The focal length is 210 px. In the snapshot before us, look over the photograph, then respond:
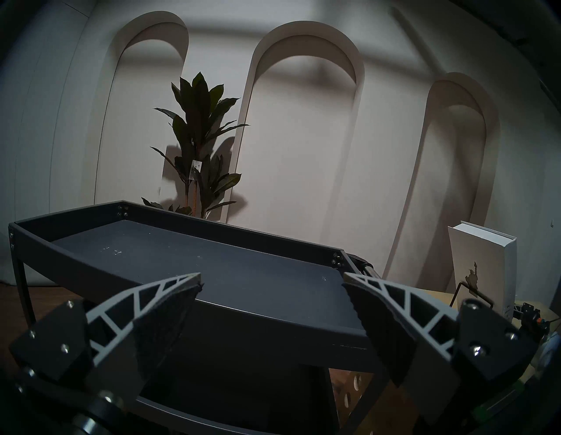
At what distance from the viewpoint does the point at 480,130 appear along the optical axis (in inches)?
60.50

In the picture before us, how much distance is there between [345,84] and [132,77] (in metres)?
1.789

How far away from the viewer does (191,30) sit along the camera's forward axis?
52.79 inches

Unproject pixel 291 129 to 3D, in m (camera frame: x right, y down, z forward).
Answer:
(0.120, -0.676, 1.623)

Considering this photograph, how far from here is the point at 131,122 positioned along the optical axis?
1652 mm

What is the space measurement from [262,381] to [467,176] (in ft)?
7.129

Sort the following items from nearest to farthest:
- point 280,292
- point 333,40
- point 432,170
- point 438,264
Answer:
point 280,292
point 333,40
point 432,170
point 438,264

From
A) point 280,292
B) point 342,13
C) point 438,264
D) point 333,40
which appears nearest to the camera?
point 280,292

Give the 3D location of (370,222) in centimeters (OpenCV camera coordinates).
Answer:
(69.1, 4.6, 152.4)

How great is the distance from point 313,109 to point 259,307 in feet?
5.271

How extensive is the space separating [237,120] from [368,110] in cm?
90.7

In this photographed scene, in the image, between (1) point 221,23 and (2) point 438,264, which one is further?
(2) point 438,264

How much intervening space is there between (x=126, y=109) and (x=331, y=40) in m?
1.783

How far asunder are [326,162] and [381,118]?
49.2 cm

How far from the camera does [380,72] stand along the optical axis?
53.05 inches

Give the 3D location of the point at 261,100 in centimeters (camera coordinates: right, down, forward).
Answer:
(-11.1, -89.6, 159.9)

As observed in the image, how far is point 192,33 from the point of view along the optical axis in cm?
134.5

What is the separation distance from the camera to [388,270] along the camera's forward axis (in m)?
1.769

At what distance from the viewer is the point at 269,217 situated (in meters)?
1.746

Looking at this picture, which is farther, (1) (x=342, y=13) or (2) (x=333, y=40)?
(2) (x=333, y=40)

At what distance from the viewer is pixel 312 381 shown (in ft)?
1.581

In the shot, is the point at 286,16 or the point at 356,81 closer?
the point at 286,16

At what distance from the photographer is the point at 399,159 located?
4.724ft
